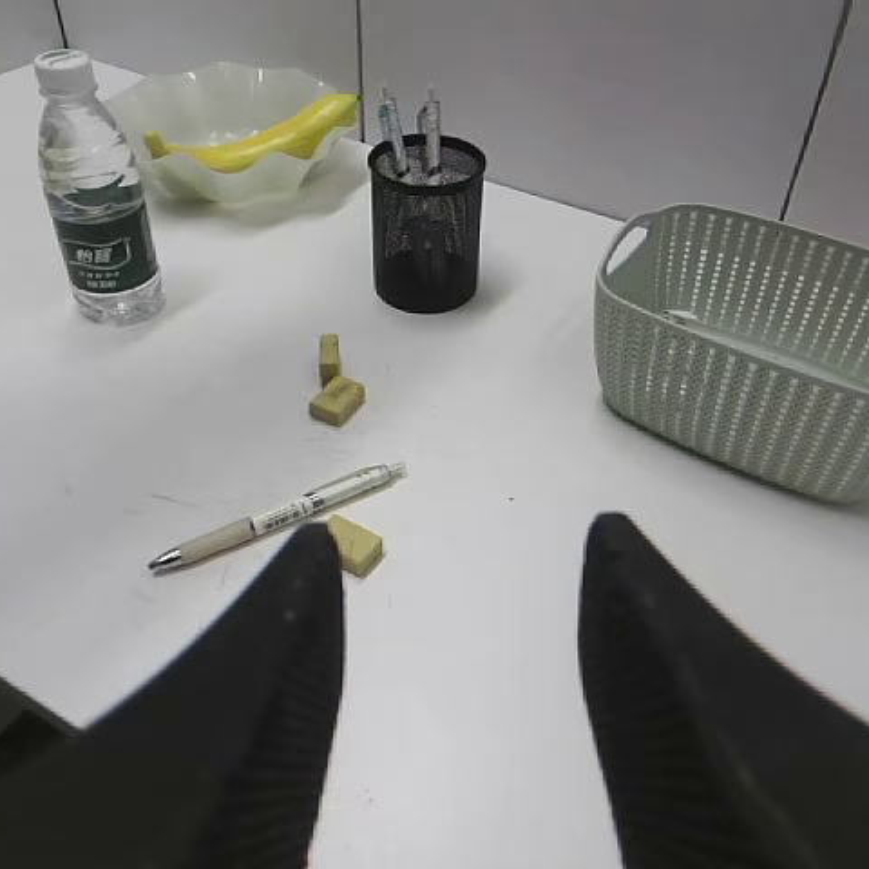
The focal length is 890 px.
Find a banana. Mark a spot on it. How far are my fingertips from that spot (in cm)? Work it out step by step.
Where the fingertips would meet: pixel (465, 586), depth ~ 12.1 cm
Banana: pixel (296, 136), depth ~ 75.0 cm
Ahead = object depth - fingertip depth = 75.0 - 12.1 = 62.9 cm
Right of the fingertips ~ -14.9 cm
Down from the fingertips ~ -24.7 cm
Total distance = sqrt(ahead**2 + right**2 + down**2) = sqrt(62.9**2 + (-14.9)**2 + (-24.7)**2) = 69.2 cm
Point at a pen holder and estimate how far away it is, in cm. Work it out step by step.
Position in the image: (424, 216)
Edge pixels: (373, 223), (478, 223)
Apparent span = 478 - 373 = 105 px
Actual span ~ 7.2 cm
Depth = focal length * actual span / apparent span = 890 * 7.2 / 105 = 61.0 cm
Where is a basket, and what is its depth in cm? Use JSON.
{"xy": [726, 308], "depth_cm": 61.6}
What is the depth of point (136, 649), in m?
0.418
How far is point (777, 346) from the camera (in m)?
0.612
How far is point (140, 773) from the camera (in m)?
0.067
